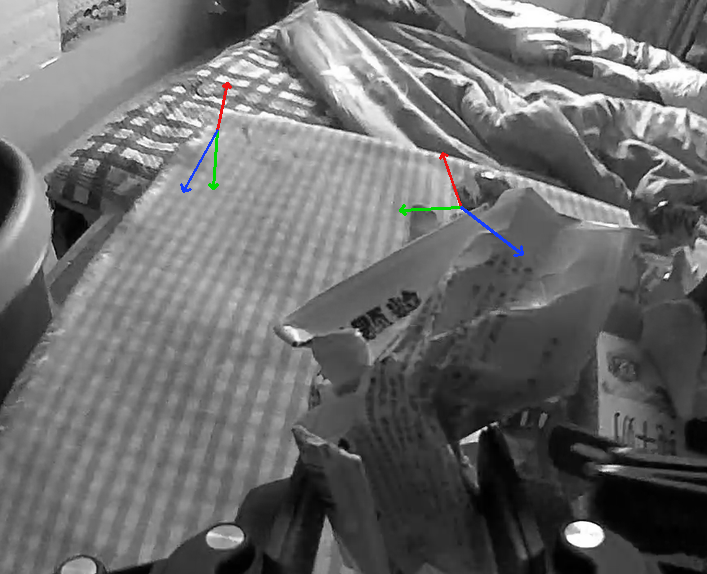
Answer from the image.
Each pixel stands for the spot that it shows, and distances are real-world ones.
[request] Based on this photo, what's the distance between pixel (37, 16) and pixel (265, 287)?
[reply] approximately 68.7 inches
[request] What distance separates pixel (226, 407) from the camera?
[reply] approximately 8.6 inches
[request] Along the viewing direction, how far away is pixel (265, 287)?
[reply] approximately 10.7 inches
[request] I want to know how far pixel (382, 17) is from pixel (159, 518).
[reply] approximately 64.0 inches
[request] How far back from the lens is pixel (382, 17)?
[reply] approximately 58.0 inches
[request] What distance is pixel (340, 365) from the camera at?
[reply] approximately 3.8 inches
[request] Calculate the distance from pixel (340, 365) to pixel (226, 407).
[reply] approximately 5.4 inches
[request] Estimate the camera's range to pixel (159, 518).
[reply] approximately 7.0 inches
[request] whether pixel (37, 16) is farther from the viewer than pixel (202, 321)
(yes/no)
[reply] yes
